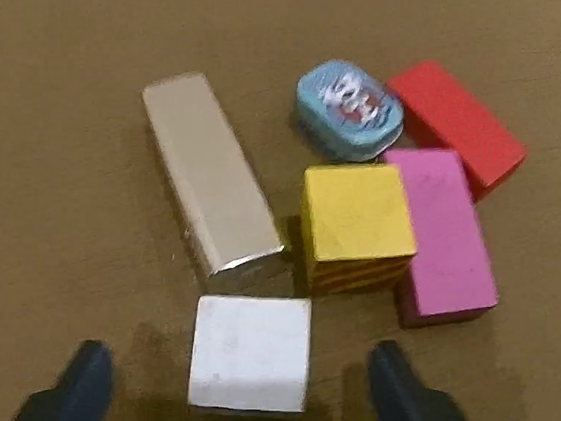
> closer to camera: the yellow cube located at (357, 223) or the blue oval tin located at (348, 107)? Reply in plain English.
The yellow cube is closer to the camera.
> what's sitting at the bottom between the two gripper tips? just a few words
a white block
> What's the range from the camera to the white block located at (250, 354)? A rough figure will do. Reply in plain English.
It's about 11 centimetres away.
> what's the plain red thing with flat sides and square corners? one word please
block
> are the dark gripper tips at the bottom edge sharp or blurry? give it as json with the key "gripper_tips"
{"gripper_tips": "blurry"}
